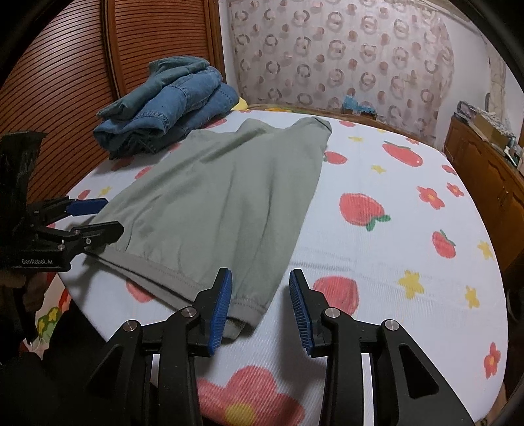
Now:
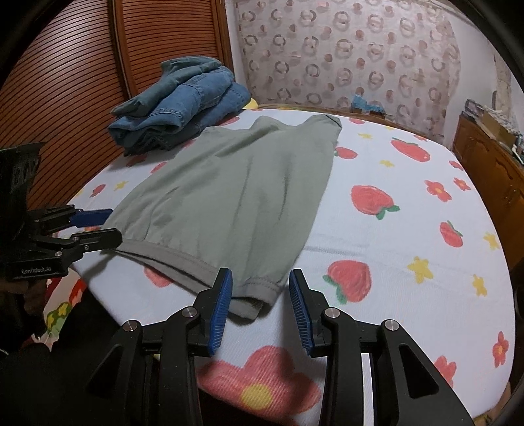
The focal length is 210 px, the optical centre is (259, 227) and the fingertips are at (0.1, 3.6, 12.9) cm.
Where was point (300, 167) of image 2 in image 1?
[287, 174]
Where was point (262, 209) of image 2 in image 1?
[246, 220]
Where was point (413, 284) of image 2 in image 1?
[404, 300]
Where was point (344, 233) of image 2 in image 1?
[332, 247]
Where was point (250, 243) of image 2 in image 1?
[233, 258]
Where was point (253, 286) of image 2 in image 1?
[234, 306]
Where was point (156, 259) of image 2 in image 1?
[137, 273]
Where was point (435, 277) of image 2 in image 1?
[427, 291]
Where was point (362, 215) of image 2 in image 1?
[350, 226]
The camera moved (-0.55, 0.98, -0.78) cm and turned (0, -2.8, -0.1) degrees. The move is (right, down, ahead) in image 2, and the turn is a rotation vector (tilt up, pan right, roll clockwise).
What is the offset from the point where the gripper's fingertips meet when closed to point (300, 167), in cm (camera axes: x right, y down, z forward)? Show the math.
In image 1: (287, 174)
Lens distortion: small
Without the rotation = (287, 174) rotated by (0, 2.8, 0.1) degrees = (298, 174)
Shift in y = 174 − 167 = 7 px, too small to triangulate
Depth by eye ≈ 21.0 cm
Right of the camera ≈ 4.3 cm
Down from the camera ≈ -6.2 cm
Offset = (right, down, depth) − fingertips = (4.3, -6.2, 21.0) − (0.1, 3.6, 12.9) = (4.2, -9.8, 8.1) cm
Between the fingers? no
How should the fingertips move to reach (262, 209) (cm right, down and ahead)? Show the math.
In image 1: (246, 220)
Lens distortion: small
Without the rotation = (246, 220) rotated by (0, 2.8, 0.1) degrees = (256, 220)
Shift in y = 220 − 209 = 11 px
Pixels from centre = 220 − 227 = -7 px
Depth = (focal length × move down − pixels from centre × move ahead) / shift = (210 × 0.98 − (-7) × (-0.78)) / 11 = (205.8 − 5.46) / 11 = 200.34 / 11 = 18.2 cm
Right of the camera = (x − centre x) × depth / focal length = (262 − 259) × 18.2 / 210 = 0.3 cm
Down from the camera = (y − centre y) × depth / focal length = (209 − 227) × 18.2 / 210 = -1.6 cm
Offset = (right, down, depth) − fingertips = (0.3, -1.6, 18.2) − (0.1, 3.6, 12.9) = (0.2, -5.2, 5.3) cm
Between the fingers? no
